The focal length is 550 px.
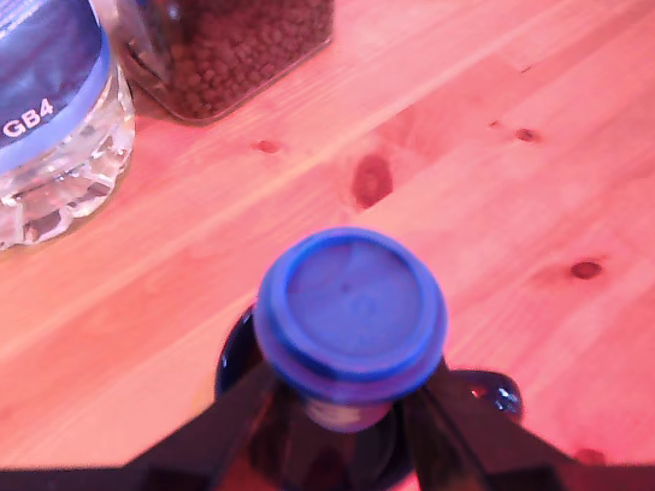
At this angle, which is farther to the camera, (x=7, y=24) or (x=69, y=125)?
(x=69, y=125)

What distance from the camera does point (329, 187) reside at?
0.333 meters

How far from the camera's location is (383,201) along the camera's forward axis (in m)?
0.329

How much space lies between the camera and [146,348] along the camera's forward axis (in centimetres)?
28.4

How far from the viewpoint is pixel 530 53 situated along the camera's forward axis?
389 mm

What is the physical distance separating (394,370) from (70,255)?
27.1cm

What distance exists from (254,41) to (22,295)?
7.83 inches

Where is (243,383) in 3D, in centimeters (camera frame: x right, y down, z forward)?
(-1.7, 2.8, 11.0)

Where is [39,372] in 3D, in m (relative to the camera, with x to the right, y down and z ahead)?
(-0.146, 0.064, 0.277)

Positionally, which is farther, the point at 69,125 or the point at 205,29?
the point at 205,29

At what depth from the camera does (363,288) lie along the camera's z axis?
0.094 meters

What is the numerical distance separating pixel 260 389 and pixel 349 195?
23.3 centimetres

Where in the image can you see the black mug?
[249,358]

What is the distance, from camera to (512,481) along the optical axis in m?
0.068

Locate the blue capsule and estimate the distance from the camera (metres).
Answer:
(349,309), 0.092 metres

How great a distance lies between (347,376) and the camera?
8.4cm

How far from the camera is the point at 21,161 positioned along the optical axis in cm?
25.3

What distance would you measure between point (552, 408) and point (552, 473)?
24.2 centimetres
